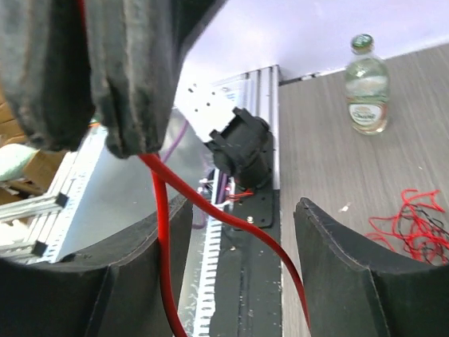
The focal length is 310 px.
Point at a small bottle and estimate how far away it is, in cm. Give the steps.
Position in the image: (367, 76)
Endpoints: (345, 84), (388, 84)
Size in pixels = 388 − 345 = 43 px
Real size ≈ 6.1 cm
Depth = focal length × real size ÷ size in pixels = 310 × 6.1 ÷ 43 = 44.0 cm
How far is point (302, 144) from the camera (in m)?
0.566
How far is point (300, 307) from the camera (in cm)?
40.7
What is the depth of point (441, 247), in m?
0.384
